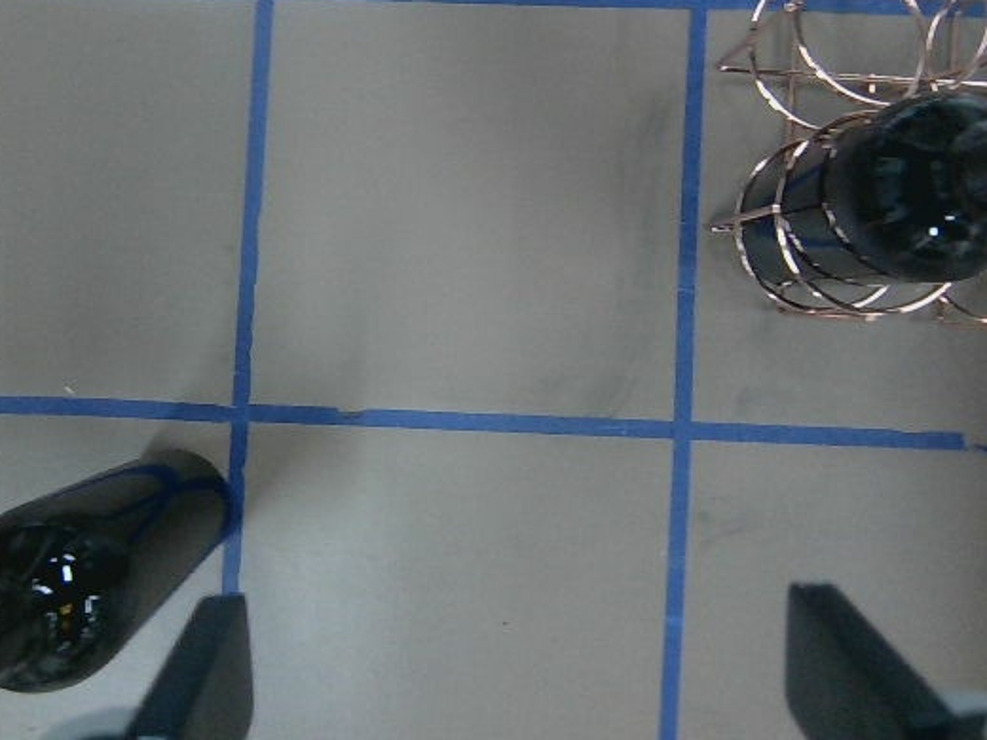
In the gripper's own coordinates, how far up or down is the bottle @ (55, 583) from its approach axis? down 6.5 cm
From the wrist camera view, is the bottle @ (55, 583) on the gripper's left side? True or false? true
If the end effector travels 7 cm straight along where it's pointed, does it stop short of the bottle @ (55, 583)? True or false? true
